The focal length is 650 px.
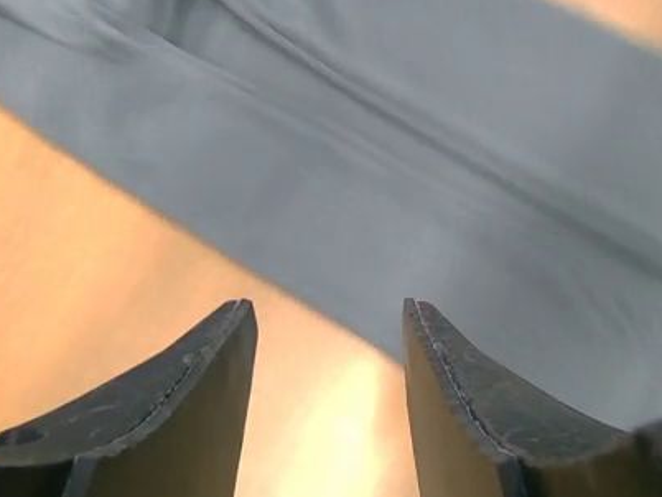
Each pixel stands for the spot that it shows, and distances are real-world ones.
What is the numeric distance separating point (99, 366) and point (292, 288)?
0.396 feet

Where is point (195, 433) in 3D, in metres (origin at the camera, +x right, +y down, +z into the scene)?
(-0.020, 0.027, 0.095)

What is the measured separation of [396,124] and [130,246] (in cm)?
17.2

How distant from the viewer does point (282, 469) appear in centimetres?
34.7

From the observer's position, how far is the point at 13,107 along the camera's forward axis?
416 millimetres

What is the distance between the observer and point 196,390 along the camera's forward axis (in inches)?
3.79

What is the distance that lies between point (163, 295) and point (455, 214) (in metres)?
0.173

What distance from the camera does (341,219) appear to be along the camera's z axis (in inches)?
14.46

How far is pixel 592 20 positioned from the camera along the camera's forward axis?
0.364m

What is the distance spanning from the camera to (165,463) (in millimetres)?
82

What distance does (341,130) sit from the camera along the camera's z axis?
378 millimetres

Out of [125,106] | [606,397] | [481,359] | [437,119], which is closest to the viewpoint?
[481,359]

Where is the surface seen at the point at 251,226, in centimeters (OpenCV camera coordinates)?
(-4.6, -1.3, 37.5)

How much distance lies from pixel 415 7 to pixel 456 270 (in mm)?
162

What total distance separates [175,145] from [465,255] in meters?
0.185

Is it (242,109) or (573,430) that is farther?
(242,109)

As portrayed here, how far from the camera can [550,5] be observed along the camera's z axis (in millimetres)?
370

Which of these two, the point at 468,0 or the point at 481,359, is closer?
the point at 481,359

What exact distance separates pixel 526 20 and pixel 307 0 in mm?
133

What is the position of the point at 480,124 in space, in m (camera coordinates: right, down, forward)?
(0.085, -0.071, 0.364)

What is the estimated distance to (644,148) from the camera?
1.140 ft

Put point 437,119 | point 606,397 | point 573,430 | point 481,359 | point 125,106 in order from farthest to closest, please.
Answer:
point 125,106, point 437,119, point 606,397, point 481,359, point 573,430

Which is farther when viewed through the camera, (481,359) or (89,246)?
(89,246)
